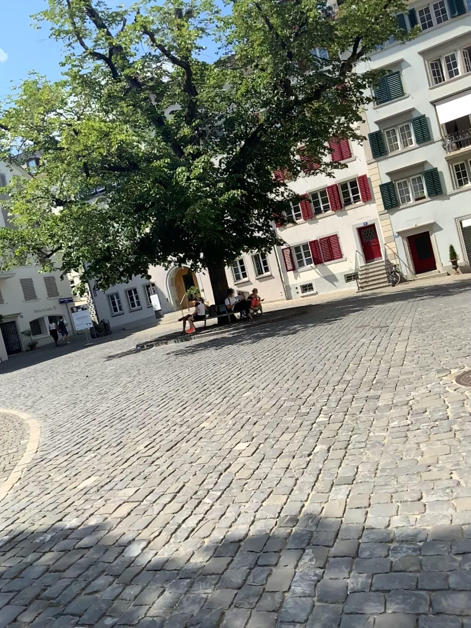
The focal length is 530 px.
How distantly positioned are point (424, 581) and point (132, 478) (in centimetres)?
266

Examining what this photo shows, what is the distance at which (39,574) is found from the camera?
9.86ft

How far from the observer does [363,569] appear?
2369 mm

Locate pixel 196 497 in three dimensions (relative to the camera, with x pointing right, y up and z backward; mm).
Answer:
(-276, -1279, -3613)

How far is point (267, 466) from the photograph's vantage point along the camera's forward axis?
3879 millimetres

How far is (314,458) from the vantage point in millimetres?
3816

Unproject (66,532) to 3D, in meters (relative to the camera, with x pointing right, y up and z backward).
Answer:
(-1.12, -1.45, -3.45)

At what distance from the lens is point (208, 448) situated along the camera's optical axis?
15.1 feet

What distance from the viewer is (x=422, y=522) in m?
2.66

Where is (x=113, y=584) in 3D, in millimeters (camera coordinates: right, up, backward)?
(-649, -1428, -2760)

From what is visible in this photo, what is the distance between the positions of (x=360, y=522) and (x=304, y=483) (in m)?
0.69

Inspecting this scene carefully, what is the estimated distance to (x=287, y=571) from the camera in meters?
2.50

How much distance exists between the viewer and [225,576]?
2.59 metres

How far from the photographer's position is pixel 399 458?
349 centimetres
